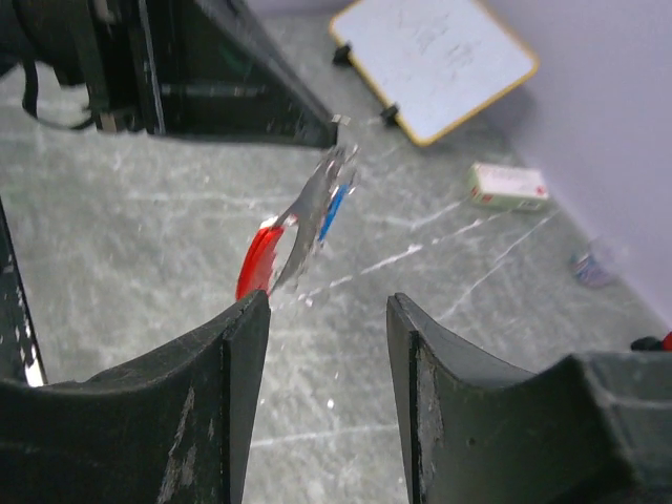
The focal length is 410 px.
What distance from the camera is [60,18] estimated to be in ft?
0.575

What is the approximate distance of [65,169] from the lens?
478 mm

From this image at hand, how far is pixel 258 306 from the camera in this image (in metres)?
0.132

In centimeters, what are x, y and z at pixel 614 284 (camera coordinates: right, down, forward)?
(40.2, 5.2, 60.6)

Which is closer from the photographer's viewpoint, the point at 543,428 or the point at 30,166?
the point at 543,428

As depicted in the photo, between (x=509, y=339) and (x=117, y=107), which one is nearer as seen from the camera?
(x=117, y=107)

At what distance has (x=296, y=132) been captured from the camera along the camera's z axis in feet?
0.650

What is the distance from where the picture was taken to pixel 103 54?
0.560 feet

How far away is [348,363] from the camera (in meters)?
0.444

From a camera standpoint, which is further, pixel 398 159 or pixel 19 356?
pixel 398 159

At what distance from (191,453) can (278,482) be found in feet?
1.137

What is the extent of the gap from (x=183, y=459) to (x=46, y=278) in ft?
1.427

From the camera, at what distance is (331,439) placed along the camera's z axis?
1.316ft

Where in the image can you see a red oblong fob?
(257,263)

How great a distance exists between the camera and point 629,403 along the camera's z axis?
0.032 m

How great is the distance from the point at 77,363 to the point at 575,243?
2.176ft

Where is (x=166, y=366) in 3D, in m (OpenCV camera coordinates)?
(-0.034, 0.023, 0.080)

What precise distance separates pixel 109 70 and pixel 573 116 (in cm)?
65.0

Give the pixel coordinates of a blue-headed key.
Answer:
[333, 211]
